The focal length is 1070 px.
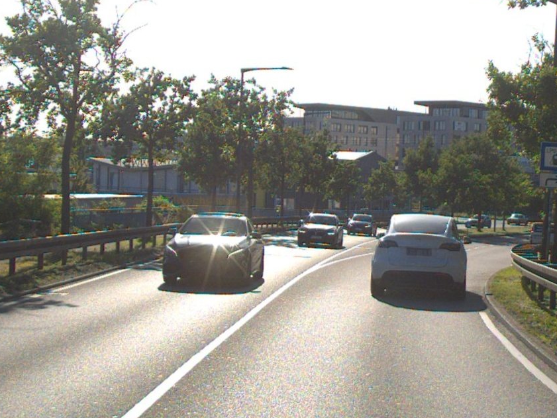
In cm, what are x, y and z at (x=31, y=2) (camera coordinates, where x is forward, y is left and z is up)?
(2617, 584, 467)

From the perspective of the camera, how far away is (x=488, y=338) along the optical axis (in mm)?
13925

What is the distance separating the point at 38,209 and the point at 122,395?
29.2 metres

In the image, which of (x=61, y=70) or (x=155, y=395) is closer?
(x=155, y=395)

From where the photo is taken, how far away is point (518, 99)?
2637 centimetres

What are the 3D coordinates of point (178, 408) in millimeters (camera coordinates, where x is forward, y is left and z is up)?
(8591, 788, -1504)

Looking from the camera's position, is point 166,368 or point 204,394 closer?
point 204,394

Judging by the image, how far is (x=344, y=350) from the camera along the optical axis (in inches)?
487

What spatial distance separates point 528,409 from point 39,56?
766 inches

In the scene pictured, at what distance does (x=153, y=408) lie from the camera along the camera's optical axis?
8554 mm

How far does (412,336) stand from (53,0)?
1638 centimetres

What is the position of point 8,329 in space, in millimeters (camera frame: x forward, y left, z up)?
(13892, 3389, -1448)

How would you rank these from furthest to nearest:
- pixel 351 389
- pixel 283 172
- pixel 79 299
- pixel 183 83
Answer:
1. pixel 283 172
2. pixel 183 83
3. pixel 79 299
4. pixel 351 389

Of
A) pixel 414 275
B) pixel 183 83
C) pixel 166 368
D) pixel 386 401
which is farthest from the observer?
pixel 183 83

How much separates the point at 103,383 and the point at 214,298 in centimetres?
943

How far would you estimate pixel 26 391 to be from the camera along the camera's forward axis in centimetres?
933

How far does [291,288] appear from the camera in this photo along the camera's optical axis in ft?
74.4

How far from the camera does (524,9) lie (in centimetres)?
1421

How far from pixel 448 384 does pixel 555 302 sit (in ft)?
27.2

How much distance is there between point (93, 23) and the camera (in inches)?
1091

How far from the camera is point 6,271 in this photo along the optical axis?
22696 millimetres

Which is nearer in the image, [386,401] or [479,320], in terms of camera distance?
[386,401]

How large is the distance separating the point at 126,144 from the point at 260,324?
24142 mm
